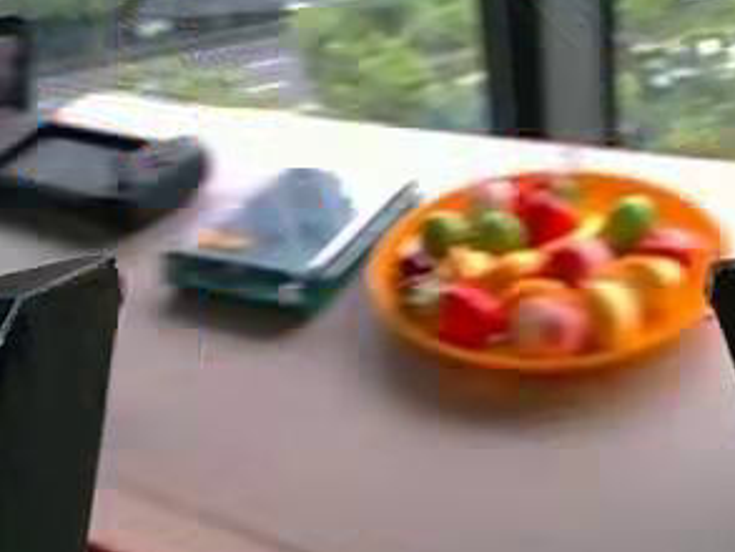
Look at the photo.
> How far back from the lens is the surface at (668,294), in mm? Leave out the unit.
461
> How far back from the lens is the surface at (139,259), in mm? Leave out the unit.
646
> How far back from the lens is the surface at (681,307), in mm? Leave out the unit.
460
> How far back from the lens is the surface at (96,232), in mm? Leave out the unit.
679
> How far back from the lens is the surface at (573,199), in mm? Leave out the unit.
537
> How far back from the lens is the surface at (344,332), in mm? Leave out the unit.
523
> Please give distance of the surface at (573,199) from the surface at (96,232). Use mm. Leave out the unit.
329
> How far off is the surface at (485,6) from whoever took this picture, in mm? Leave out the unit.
1235
